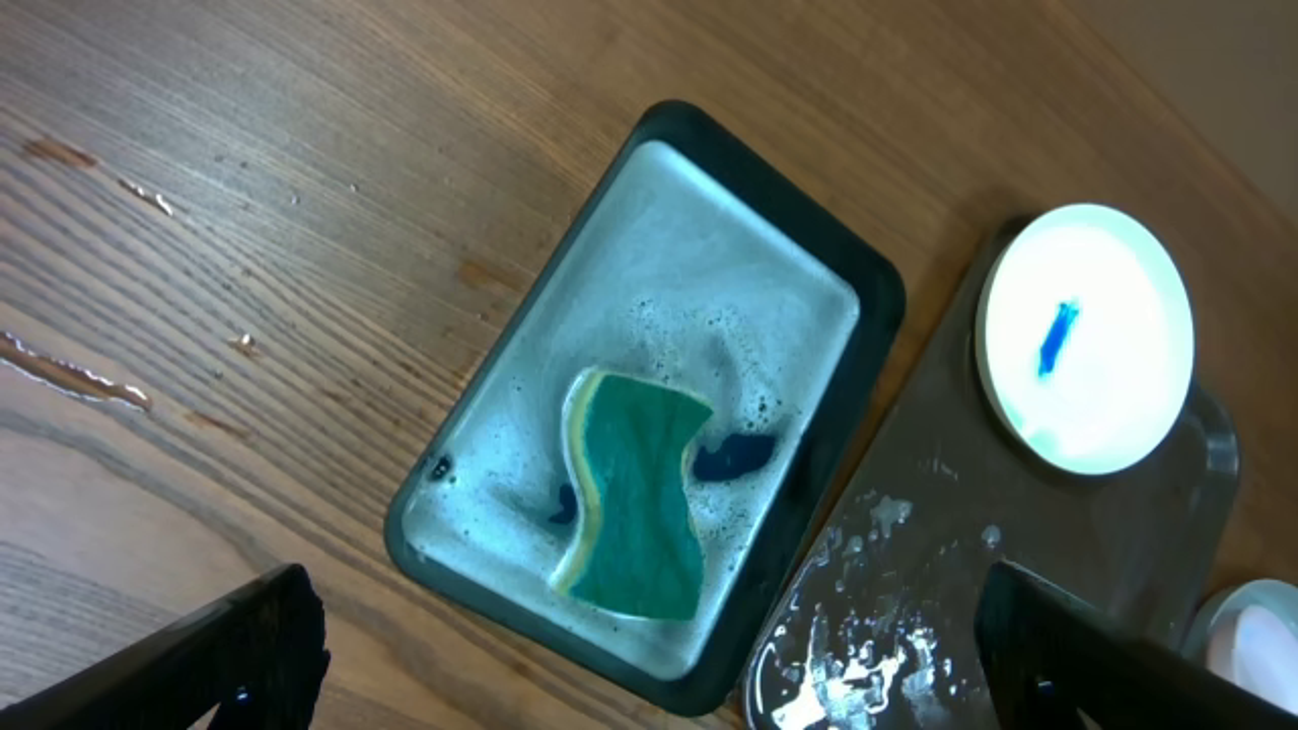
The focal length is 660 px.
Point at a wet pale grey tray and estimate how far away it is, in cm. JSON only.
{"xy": [710, 293], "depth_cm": 37.8}
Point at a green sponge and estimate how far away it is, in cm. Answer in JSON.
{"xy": [629, 570], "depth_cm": 32.9}
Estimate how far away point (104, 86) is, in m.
0.289
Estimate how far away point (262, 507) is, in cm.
29.2
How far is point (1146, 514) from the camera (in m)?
0.485
